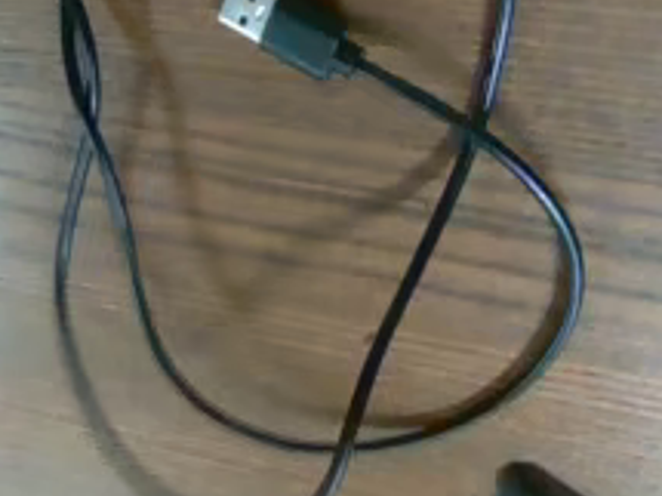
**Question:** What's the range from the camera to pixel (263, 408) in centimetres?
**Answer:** About 28.1 cm.

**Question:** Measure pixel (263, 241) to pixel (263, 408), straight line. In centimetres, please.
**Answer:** About 5.2 cm.

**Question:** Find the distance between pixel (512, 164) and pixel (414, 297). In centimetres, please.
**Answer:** About 4.4 cm.

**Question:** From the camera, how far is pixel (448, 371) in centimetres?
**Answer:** About 26.2 cm.

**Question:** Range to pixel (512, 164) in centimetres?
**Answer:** About 22.8 cm.

